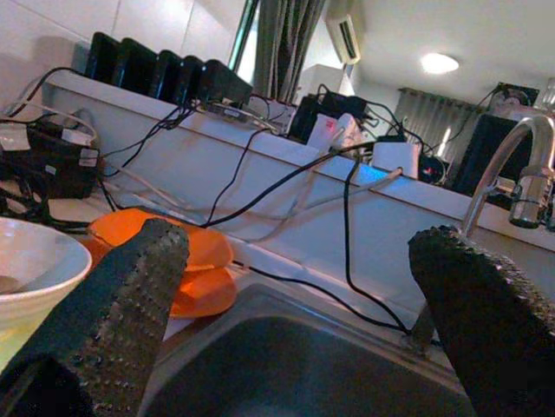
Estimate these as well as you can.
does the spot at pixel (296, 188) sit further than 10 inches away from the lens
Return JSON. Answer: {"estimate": true}
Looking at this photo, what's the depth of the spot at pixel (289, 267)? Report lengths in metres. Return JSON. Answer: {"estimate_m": 0.61}
